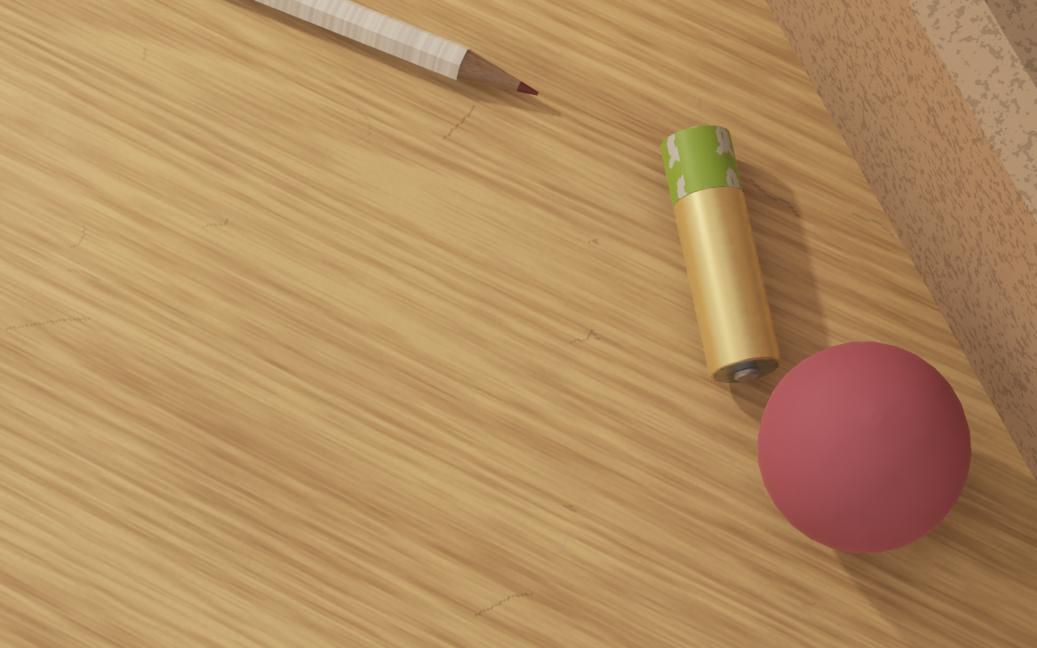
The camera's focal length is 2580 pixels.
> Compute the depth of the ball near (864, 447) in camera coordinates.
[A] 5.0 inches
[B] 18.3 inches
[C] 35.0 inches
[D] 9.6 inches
B
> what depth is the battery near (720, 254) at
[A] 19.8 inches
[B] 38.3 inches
A
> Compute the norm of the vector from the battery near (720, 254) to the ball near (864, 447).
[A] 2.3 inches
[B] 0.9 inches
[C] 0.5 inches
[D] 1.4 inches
A
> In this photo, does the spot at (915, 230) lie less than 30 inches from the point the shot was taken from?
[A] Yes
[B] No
A
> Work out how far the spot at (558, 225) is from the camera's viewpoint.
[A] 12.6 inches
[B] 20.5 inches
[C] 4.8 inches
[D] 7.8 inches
B
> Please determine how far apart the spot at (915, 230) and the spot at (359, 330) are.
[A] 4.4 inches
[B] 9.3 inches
A
